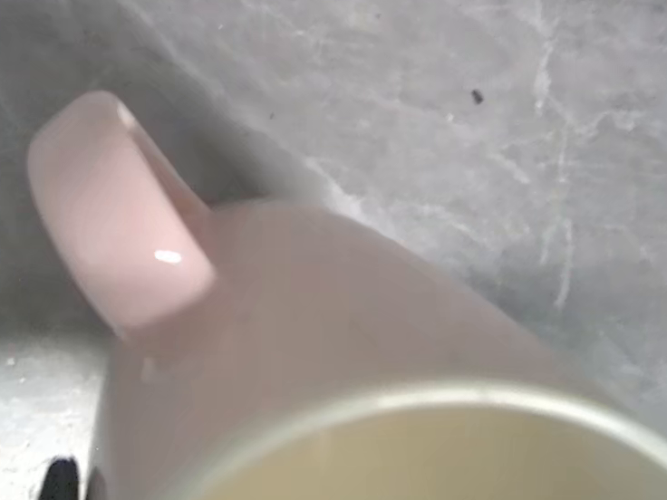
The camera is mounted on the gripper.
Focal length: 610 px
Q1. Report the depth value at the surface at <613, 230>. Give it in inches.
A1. 9.7 in

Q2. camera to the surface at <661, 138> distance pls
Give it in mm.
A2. 252 mm

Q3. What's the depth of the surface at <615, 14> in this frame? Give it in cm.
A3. 23.8 cm

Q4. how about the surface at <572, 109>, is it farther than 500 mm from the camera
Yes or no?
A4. no

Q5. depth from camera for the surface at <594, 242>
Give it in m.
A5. 0.243 m

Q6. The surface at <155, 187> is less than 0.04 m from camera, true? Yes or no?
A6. no

